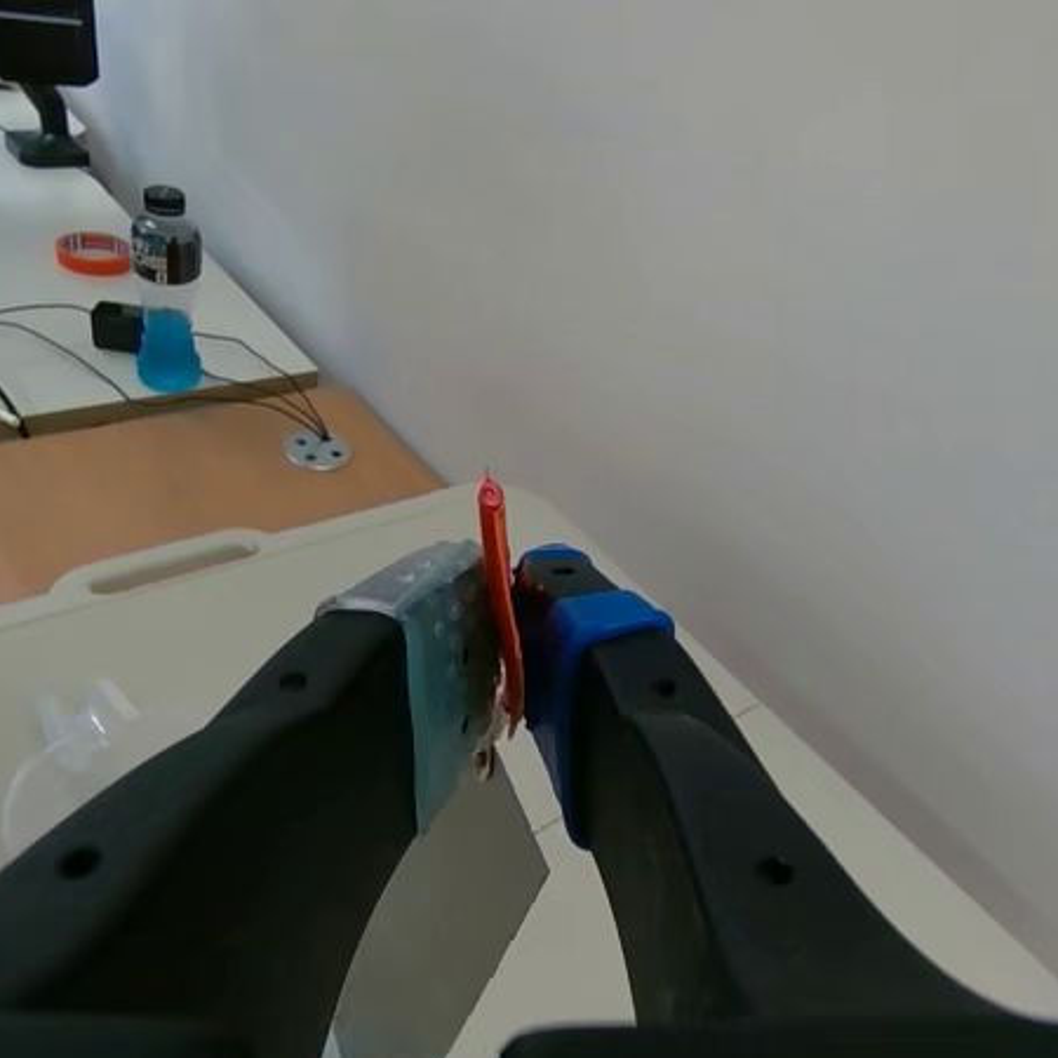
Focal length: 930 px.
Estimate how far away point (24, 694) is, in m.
0.469
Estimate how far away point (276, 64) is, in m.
1.075
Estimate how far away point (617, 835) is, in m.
0.092
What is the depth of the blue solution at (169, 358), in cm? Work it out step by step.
True size ≈ 9.2 cm
Edges: (169, 309), (169, 391)
Apparent size = 391 - 309 = 82 px
Depth = focal length · true size / apparent size = 930 · 9.2 / 82 = 104.3 cm
